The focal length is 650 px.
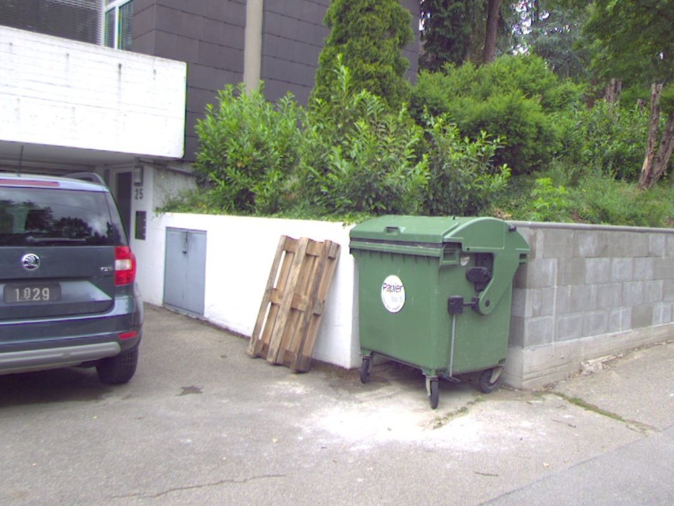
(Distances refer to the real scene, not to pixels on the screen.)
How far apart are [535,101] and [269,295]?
468 cm

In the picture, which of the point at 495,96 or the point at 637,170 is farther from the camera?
the point at 637,170

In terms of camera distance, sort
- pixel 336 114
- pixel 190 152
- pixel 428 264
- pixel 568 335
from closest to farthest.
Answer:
pixel 428 264
pixel 568 335
pixel 336 114
pixel 190 152

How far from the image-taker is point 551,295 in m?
5.80

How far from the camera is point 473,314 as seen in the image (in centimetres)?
509

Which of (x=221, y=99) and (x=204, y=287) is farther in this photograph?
(x=221, y=99)

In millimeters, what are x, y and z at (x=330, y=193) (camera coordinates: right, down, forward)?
(-59, -609, 6823)

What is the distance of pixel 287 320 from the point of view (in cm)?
647

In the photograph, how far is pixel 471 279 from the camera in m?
5.02

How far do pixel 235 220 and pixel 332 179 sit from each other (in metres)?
1.82

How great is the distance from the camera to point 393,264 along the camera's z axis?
536 centimetres

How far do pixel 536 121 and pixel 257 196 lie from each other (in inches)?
151

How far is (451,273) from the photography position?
4.94 metres

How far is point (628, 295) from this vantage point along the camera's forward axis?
22.0 feet

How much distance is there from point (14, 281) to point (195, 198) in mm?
4686

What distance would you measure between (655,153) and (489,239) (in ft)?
30.3

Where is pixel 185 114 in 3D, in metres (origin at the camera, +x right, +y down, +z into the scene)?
(-2.20, -1.94, 9.40)

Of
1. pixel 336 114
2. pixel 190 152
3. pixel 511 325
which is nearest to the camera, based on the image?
pixel 511 325

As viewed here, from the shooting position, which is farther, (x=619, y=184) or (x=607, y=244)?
(x=619, y=184)

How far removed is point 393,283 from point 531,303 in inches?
50.3

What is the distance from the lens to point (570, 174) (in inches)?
411

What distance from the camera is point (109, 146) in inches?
341

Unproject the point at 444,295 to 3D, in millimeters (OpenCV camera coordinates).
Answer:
(824, 315, 4952)
